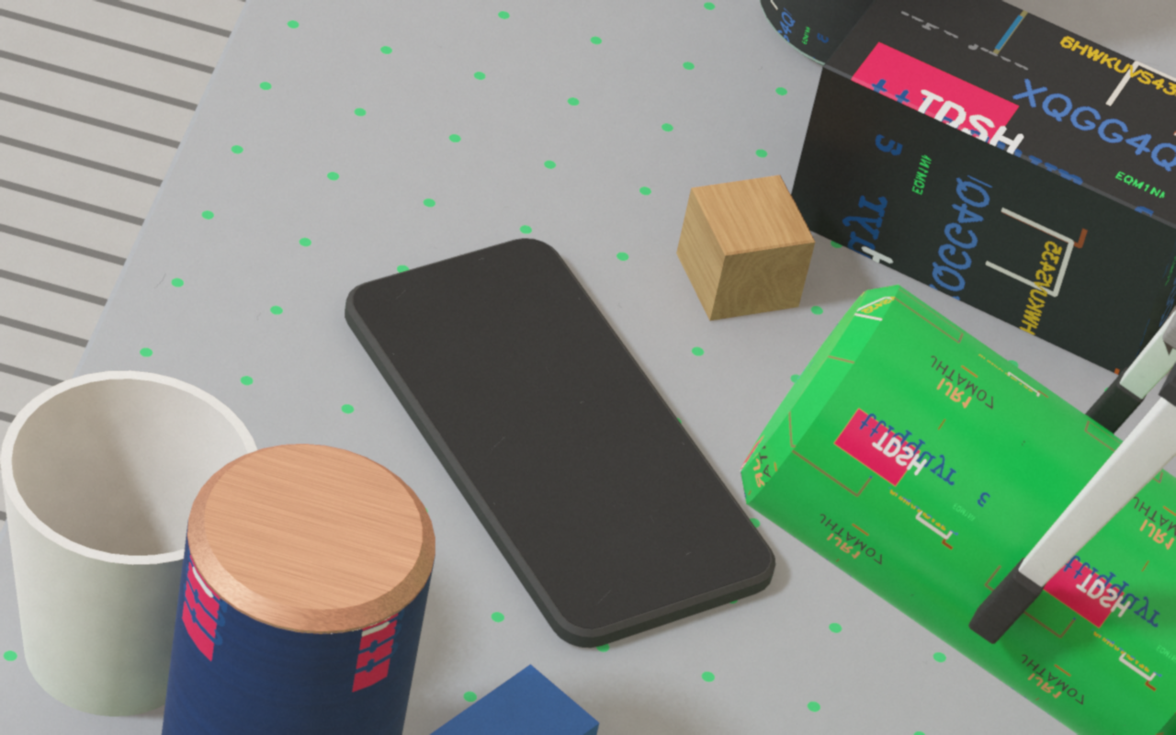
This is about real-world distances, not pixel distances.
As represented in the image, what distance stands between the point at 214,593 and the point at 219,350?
231mm

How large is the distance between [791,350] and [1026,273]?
0.079 metres

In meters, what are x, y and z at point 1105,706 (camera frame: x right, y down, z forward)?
(0.132, 0.087, 1.152)

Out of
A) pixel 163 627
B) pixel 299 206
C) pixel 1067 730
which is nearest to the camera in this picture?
pixel 163 627

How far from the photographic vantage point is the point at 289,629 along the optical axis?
1.171 m

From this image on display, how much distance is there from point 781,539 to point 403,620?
0.721 feet

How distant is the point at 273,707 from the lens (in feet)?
3.918

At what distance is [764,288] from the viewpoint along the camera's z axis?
4.709ft

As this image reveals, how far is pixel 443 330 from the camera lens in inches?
55.40

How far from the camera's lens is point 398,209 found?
4.767 ft

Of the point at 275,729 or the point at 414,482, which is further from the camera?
the point at 414,482

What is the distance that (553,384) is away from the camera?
1.398 m

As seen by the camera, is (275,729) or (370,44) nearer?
(275,729)

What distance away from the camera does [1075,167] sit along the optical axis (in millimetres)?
1410

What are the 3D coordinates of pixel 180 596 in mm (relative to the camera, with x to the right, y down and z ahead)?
(-109, 61, 1204)

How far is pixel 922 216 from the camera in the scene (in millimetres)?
1446

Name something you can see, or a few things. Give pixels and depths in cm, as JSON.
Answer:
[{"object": "cup", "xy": [111, 498], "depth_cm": 130.2}, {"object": "cube", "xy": [745, 247], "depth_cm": 142.0}]

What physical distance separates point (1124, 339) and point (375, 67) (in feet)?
0.870
